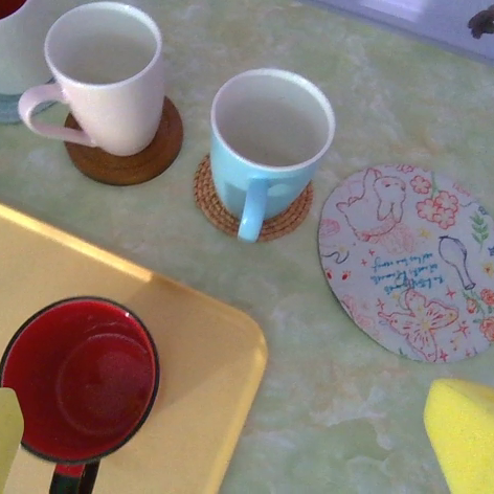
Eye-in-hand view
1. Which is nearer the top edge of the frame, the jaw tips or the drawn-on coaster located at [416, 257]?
The drawn-on coaster located at [416, 257]
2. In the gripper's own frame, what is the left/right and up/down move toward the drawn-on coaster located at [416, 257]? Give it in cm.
Right 17.3 centimetres, down 8.8 centimetres
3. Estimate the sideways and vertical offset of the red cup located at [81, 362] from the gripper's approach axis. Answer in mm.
Left 101 millimetres, down 133 millimetres
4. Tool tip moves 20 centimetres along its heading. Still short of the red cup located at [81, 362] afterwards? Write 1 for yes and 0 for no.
0
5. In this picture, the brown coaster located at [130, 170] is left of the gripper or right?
Left
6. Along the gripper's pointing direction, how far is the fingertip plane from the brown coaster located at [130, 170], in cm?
Around 28.8 centimetres
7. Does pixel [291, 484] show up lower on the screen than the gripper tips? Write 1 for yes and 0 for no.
1
